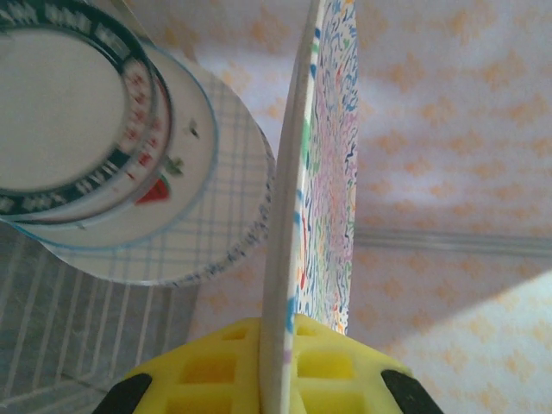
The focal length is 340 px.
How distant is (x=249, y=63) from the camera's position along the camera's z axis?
1.597ft

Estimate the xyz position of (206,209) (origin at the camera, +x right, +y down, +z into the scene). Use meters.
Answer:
(-0.071, 0.001, 0.369)

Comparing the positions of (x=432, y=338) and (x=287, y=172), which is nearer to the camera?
(x=287, y=172)

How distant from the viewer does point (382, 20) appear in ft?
1.336

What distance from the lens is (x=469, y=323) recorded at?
759mm

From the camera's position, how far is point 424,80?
1.550ft

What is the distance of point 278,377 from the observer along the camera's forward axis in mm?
61

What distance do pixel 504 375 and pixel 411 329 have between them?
19.4 cm

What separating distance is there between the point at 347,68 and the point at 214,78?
0.817 feet

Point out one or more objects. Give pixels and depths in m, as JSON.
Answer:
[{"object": "dark-rimmed plate", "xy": [60, 103], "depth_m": 0.255}, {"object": "white red-fruit plate", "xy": [177, 172], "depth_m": 0.320}]

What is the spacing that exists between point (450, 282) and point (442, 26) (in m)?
0.611

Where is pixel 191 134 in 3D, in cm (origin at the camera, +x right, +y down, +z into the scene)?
(-7.8, -7.2, 32.9)

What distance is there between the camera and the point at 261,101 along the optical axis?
0.548 meters

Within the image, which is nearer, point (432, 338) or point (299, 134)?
point (299, 134)

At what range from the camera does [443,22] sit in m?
0.399

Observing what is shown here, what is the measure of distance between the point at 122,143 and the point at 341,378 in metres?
0.235

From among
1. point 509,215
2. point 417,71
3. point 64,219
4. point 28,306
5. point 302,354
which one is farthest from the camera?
point 509,215

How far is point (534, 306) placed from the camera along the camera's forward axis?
754 mm
